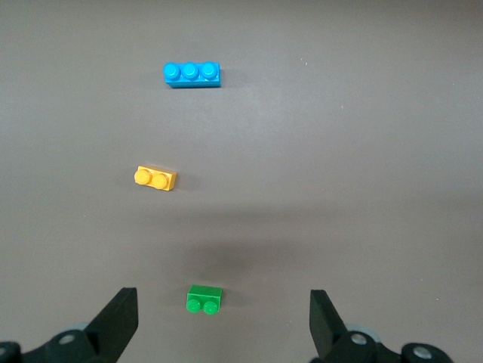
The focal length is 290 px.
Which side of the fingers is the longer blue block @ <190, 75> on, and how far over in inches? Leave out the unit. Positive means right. -3.1
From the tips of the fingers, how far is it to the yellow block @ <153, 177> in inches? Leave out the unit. 15.3
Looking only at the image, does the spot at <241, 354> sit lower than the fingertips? yes
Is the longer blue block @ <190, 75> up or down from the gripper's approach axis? up
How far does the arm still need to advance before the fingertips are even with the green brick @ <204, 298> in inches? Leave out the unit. 14.5
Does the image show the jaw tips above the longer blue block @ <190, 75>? no
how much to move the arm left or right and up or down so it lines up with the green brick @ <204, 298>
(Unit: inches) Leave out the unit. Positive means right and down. -2.6, 7.2
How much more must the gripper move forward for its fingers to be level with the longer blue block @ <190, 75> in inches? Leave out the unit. 13.6
